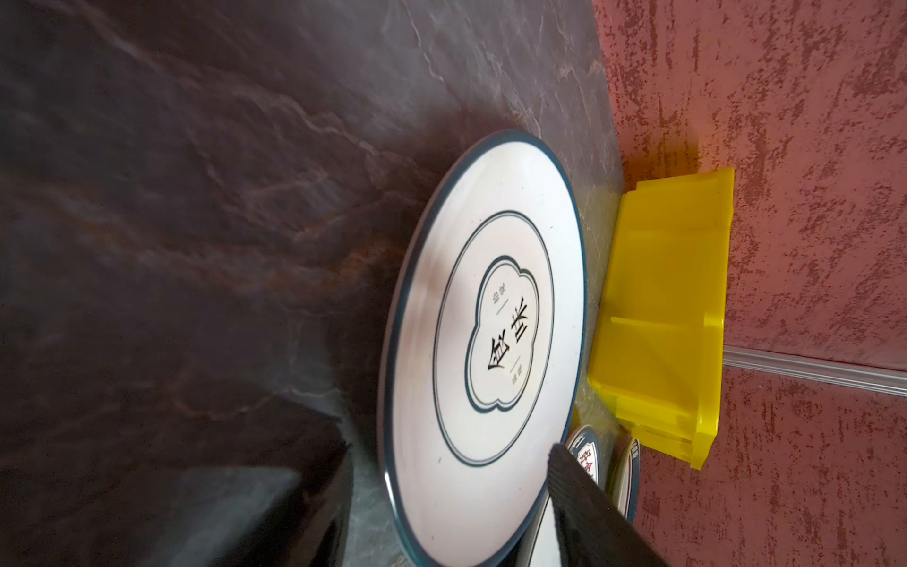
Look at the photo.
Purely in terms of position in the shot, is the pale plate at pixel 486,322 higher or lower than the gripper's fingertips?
higher
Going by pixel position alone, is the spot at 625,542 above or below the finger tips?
below
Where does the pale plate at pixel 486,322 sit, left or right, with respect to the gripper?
right
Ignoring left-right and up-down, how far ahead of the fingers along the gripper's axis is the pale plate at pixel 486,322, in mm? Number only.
62
